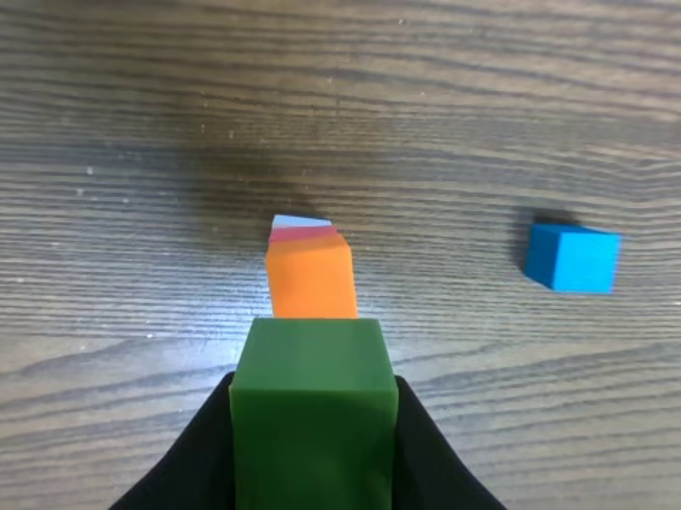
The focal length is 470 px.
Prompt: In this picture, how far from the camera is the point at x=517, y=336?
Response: Around 23.7 centimeters.

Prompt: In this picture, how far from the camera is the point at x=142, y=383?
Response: Around 22.2 centimeters.

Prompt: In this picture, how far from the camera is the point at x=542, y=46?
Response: Around 21.4 centimeters.

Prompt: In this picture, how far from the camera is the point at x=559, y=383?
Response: Around 24.5 centimeters.

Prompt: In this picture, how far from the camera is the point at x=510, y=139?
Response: Around 21.9 centimeters.

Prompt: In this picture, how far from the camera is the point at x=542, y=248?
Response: Around 21.7 centimeters.

